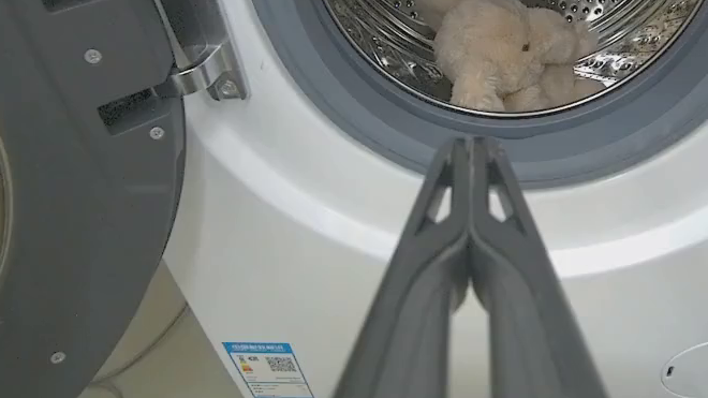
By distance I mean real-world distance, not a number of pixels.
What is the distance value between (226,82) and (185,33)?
40 millimetres

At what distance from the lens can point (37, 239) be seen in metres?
0.341

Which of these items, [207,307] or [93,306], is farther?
[207,307]

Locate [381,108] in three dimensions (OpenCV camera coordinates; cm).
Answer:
(2.0, -6.8, 40.1)

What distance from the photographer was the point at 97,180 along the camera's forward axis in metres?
0.340

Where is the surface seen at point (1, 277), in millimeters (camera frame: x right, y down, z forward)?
(-190, 41, 340)

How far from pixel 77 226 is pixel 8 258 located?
0.035 m

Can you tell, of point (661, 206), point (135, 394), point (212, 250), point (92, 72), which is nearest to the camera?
point (92, 72)

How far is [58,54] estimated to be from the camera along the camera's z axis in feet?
0.974

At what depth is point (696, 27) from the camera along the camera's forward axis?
12.44 inches

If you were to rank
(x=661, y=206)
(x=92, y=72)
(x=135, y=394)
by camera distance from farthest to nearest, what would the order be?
(x=135, y=394)
(x=661, y=206)
(x=92, y=72)

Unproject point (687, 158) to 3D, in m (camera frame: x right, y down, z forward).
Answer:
(0.240, -0.026, 0.340)

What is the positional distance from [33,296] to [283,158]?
16.8 centimetres

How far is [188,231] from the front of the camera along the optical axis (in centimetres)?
47.0

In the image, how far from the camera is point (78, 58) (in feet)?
0.992

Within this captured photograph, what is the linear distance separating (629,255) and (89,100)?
38.1 centimetres

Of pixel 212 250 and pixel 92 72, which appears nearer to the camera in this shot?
pixel 92 72

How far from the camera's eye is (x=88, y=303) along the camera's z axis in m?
0.377

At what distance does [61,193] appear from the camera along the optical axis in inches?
13.16

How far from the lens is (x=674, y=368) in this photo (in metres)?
0.474

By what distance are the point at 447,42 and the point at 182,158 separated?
26.0 centimetres

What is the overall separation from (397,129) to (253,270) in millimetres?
186

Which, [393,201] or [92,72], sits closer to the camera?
[92,72]
